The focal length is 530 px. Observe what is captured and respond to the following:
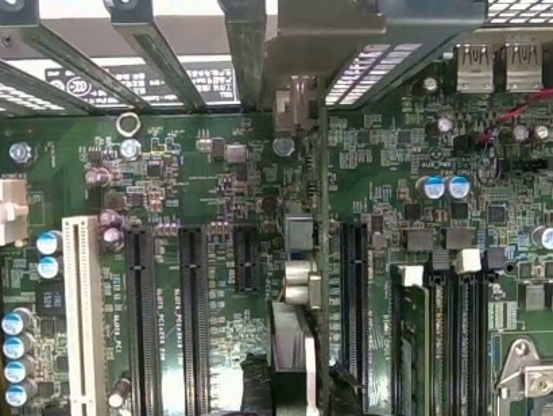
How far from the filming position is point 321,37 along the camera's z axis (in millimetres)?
102

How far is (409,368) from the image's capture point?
20.6cm

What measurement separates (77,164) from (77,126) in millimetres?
14

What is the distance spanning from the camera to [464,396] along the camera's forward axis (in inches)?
8.18

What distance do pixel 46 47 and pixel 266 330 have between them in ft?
0.428

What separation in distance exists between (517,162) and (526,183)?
1.5cm

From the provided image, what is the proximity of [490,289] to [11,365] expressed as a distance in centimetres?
18.5

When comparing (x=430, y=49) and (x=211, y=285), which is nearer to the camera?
(x=430, y=49)

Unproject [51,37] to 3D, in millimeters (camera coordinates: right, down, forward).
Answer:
(-45, -35, 107)

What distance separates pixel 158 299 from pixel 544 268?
15.1cm

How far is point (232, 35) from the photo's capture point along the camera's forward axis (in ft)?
0.352

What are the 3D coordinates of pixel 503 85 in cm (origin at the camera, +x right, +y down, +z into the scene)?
(8.2, -4.4, 19.2)

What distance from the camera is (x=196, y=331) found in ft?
0.669

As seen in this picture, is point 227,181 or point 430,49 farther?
point 227,181

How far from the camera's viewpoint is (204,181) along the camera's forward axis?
203 millimetres

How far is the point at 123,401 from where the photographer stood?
19.9 centimetres

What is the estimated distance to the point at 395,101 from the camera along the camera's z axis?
0.668 ft

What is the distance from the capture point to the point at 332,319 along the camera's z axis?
0.672 ft

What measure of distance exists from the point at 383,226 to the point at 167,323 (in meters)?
0.091

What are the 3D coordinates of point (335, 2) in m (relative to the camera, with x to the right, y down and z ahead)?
(0.011, -0.038, 0.098)
